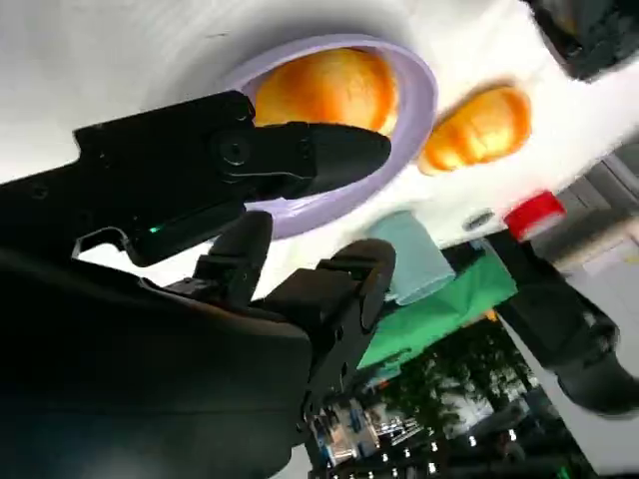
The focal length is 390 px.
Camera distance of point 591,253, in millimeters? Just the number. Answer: 1464
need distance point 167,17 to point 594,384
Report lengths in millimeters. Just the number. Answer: 1524
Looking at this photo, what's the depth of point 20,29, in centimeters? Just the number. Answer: 15.1
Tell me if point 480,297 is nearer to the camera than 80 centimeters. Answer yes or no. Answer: no
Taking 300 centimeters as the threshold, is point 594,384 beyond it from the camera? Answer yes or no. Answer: no
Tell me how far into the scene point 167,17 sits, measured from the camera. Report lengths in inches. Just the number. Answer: 6.7
